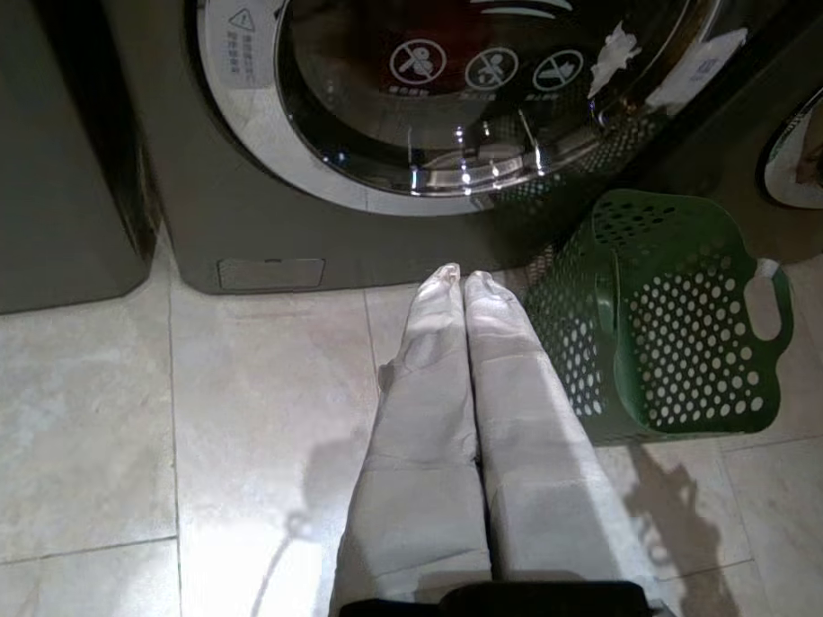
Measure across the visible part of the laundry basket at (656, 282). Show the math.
Physical size ~ 41.5 cm
Edge pixels: (650, 193), (667, 438)
Size in the image = sqrt((667 - 650)**2 + (438 - 193)**2) = 246 px
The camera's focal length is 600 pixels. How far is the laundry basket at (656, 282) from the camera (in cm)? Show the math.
Distance = focal length * physical size / size in the image = 600 * 41.5 / 246 = 101.2 cm
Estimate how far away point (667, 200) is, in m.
0.918
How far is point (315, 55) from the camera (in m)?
0.543
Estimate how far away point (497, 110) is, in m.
0.668
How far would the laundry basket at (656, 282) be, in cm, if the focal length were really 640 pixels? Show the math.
Distance = focal length * physical size / size in the image = 640 * 41.5 / 246 = 108.0 cm
